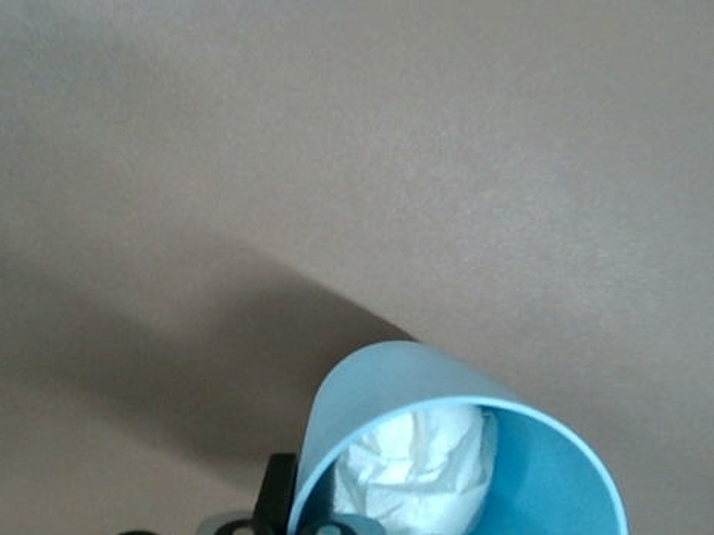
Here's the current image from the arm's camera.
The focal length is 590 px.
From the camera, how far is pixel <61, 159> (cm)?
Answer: 17.5 cm
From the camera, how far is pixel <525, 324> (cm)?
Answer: 21.1 cm
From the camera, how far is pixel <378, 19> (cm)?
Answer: 18.3 cm
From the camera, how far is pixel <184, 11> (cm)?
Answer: 17.3 cm
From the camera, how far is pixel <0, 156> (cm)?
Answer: 17.2 cm
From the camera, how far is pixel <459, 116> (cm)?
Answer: 19.3 cm
